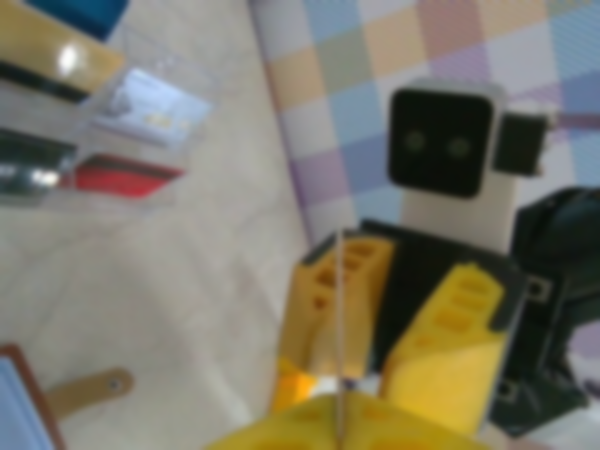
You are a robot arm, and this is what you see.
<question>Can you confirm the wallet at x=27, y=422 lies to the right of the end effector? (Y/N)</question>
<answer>N</answer>
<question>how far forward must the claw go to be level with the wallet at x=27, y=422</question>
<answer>11.6 cm in the pointing direction.</answer>
